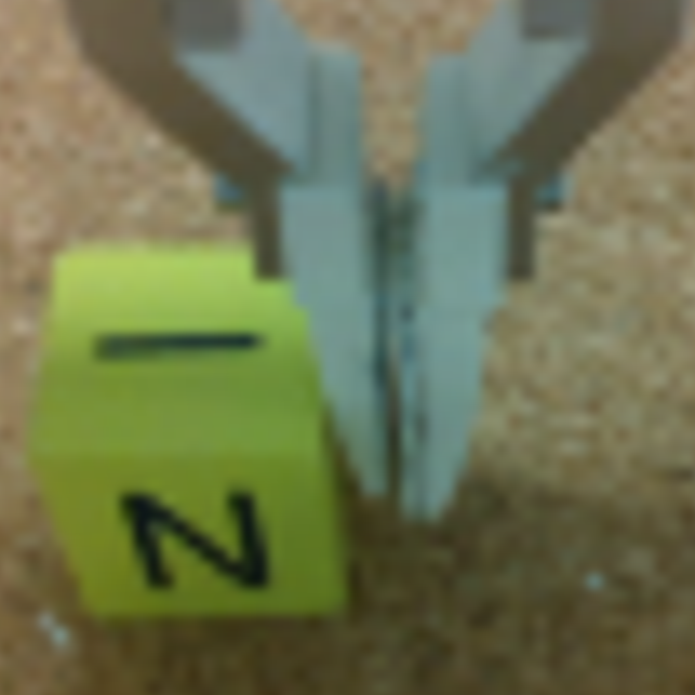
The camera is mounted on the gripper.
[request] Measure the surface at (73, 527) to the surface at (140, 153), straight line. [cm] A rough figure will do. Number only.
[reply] 10
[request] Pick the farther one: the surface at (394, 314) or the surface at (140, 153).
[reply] surface at (140, 153)
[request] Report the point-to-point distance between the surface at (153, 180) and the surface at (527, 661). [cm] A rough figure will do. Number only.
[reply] 11
